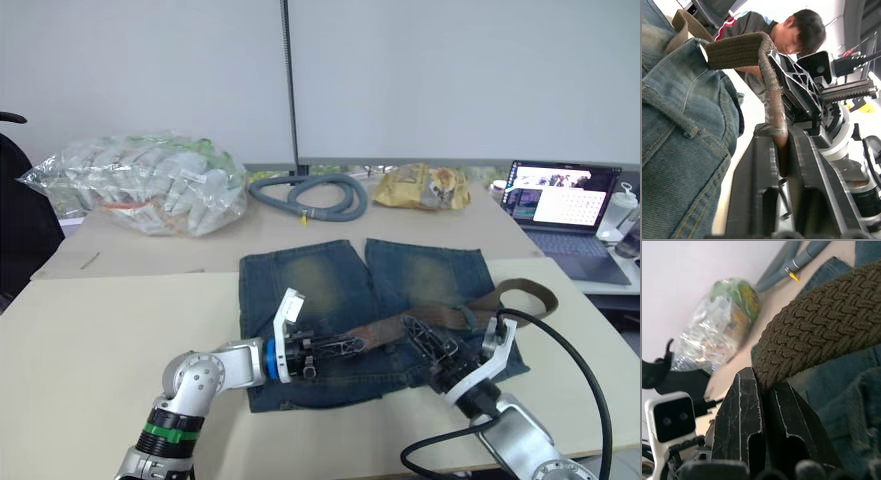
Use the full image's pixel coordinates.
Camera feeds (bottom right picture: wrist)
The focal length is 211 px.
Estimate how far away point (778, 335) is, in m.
0.077
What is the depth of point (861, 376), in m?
0.174
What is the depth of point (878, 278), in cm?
6.9
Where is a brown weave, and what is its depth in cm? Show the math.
Location: (829, 326)
Edges: (823, 284), (850, 352)
Apparent size = √((850 - 823)² + (352 - 284)²) = 73 px
True size ≈ 2.6 cm
Depth = focal length · true size / apparent size = 211 · 2.6 / 73 = 7.5 cm
